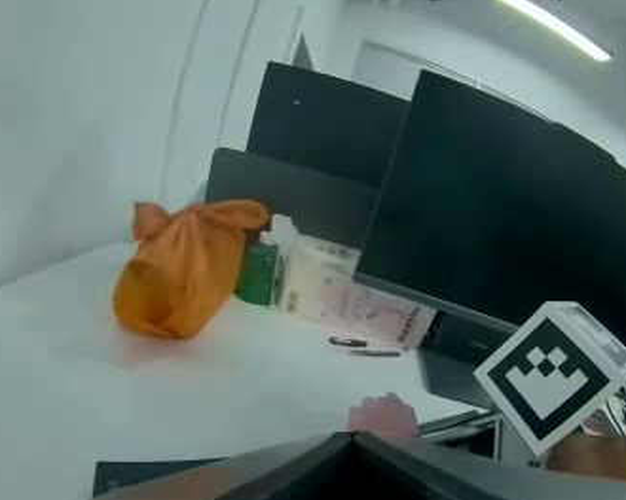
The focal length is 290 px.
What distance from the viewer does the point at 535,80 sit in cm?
238.4

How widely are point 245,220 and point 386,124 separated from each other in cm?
38.1

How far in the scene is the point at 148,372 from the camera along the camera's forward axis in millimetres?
295

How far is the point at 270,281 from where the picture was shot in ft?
1.658

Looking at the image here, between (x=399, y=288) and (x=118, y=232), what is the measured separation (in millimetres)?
677

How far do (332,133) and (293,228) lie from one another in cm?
24.1

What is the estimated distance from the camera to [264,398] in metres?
0.303

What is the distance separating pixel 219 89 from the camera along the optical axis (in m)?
0.969

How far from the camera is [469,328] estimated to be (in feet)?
1.500

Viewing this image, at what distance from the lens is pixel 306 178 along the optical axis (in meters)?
0.535

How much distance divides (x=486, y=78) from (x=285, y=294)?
3.265 m

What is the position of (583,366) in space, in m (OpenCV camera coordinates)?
(0.135, 0.054, 0.099)

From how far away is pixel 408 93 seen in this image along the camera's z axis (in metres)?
2.639

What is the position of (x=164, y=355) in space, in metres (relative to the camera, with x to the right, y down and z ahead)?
(-0.191, 0.127, 0.330)

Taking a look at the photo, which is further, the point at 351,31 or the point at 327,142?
the point at 351,31

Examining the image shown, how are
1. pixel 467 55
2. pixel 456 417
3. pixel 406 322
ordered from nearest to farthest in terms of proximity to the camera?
pixel 456 417
pixel 406 322
pixel 467 55

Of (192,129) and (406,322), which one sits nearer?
(406,322)

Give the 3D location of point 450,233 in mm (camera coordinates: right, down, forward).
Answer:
(192, -27, 379)

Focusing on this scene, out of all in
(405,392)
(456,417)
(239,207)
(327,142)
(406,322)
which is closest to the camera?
(456,417)

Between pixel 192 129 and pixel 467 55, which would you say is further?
pixel 467 55

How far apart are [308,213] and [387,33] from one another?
297.8cm

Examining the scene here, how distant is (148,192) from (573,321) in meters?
0.898

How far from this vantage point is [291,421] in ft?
0.908
